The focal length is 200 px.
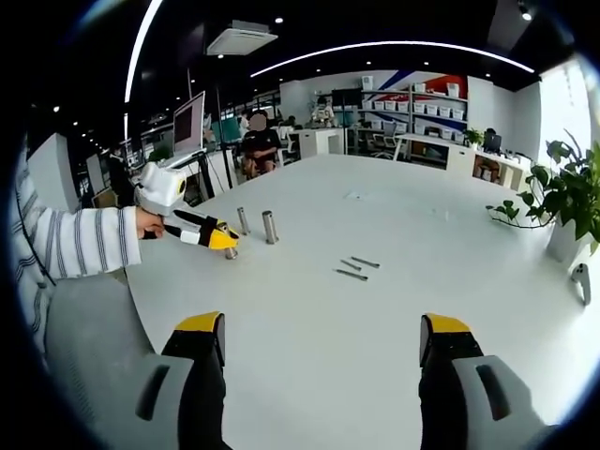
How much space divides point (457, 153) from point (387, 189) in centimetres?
239.2

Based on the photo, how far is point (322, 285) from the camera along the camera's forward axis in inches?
11.42

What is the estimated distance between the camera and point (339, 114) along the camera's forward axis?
13.706 ft

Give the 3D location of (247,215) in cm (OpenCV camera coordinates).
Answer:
(-17.6, -3.8, 51.3)

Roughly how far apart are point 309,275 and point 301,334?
10.7 cm

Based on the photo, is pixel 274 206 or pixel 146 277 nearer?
pixel 146 277

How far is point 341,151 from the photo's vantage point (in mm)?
3999

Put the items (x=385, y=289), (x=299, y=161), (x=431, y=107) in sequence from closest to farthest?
(x=385, y=289) < (x=299, y=161) < (x=431, y=107)

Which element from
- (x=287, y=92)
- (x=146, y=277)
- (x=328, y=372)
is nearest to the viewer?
(x=328, y=372)

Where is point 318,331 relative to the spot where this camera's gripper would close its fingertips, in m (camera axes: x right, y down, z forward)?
(0.003, 0.064, 0.097)

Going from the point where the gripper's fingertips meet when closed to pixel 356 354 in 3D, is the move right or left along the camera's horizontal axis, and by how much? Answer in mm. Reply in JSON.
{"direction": "right", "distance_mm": 46}

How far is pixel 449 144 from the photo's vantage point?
2100 millimetres

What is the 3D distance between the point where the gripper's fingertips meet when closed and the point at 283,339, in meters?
0.121

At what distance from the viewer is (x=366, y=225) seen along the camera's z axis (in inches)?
16.77

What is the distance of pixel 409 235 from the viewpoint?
37.9 cm

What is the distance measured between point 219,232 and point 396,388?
0.325 meters

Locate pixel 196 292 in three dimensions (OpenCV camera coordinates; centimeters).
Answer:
(-19.6, 10.6, 28.2)

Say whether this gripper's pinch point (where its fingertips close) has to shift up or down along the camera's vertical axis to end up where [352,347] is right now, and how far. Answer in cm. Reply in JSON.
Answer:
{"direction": "down", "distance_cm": 7.5}

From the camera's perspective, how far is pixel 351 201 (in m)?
0.544

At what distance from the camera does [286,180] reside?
75.0 centimetres

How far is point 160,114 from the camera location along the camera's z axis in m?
3.468

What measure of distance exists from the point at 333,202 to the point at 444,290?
366 mm

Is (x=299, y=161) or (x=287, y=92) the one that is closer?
(x=299, y=161)

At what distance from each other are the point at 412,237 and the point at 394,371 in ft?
0.911

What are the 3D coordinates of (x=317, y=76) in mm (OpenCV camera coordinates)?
(141, -4772, 4860)

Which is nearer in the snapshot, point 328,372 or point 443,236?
point 328,372

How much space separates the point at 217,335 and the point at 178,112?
3.457ft
